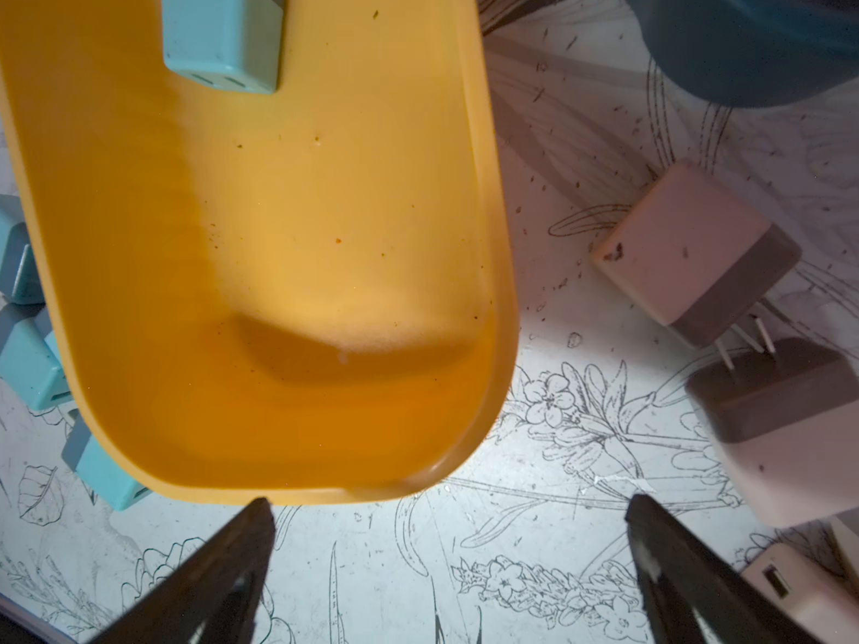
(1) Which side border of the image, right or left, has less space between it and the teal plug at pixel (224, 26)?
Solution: Left
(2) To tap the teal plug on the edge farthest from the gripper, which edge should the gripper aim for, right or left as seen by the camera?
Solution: Left
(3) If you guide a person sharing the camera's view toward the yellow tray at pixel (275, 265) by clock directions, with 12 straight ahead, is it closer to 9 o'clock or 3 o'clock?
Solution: 9 o'clock
